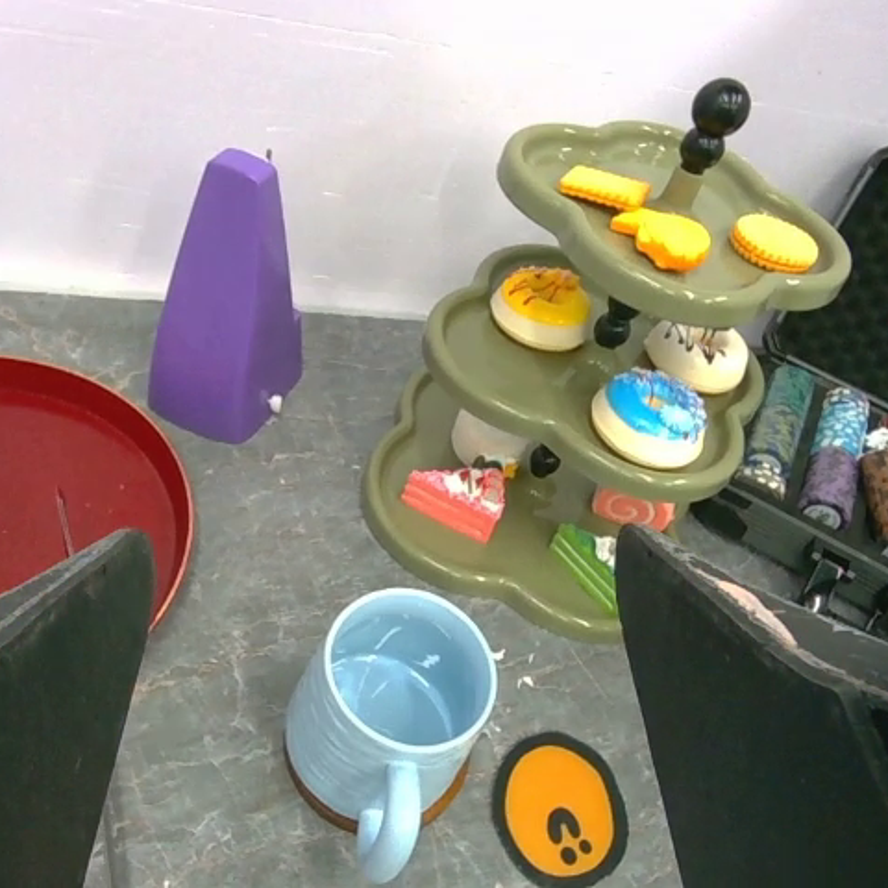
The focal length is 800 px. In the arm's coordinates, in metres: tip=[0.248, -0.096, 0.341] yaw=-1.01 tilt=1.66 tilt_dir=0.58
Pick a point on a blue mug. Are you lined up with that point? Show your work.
Blue mug: pixel (398, 689)
Spot straight below the gripper: below the image
Gap right in the image: about 0.074 m
Gap up in the image: about 0.141 m
Image right, in the arm's axes = (cos(yaw), sin(yaw)) = (cos(-1.01), sin(-1.01)) = (0.532, -0.847)
Image up, in the arm's axes = (-sin(yaw), cos(yaw)) = (0.847, 0.532)
Move = gap right * image right + gap up * image up = 0.074 * (0.532, -0.847) + 0.141 * (0.847, 0.532) = (0.159, 0.012) m
Target = tip + move = (0.248, -0.096) + (0.159, 0.012) = (0.407, -0.084) m
Distance to move = sqrt(0.159^2 + 0.012^2) = 0.159 m
Lined up (within 0.02 m)? 0.159 >= 0.02, so no
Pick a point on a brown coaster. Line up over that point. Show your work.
Brown coaster: pixel (337, 822)
Spot straight below the gripper: below the image
Gap right in the image: about 0.041 m
Gap up in the image: about 0.066 m
Image right, in the arm's axes = (cos(yaw), sin(yaw)) = (cos(-1.01), sin(-1.01)) = (0.532, -0.847)
Image up, in the arm's axes = (-sin(yaw), cos(yaw)) = (0.847, 0.532)
Move = gap right * image right + gap up * image up = 0.041 * (0.532, -0.847) + 0.066 * (0.847, 0.532) = (0.078, 0.000) m
Target = tip + move = (0.248, -0.096) + (0.078, 0.000) = (0.326, -0.096) m
Distance to move = sqrt(0.078^2 + 0.000^2) = 0.078 m
Already lined up (within 0.02 m)? 0.078 >= 0.02, so no
